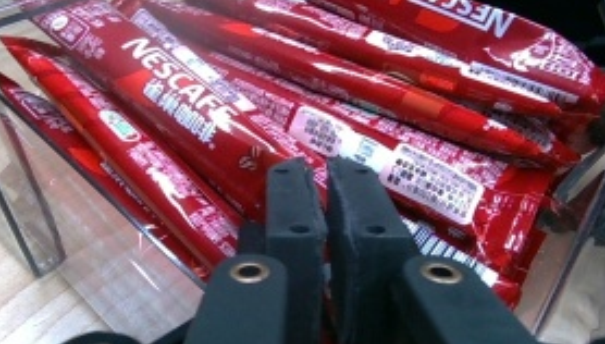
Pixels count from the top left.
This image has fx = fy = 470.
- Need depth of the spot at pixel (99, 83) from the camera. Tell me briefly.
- 5.2 inches.
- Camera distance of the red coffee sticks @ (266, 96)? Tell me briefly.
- Its depth is about 5.5 inches.
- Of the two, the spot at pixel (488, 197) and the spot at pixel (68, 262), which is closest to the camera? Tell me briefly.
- Closer: the spot at pixel (488, 197)
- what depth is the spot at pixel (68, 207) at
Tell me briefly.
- Approximately 5.1 inches.
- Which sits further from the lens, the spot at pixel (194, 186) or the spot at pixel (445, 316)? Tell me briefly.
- The spot at pixel (194, 186), it's more distant.
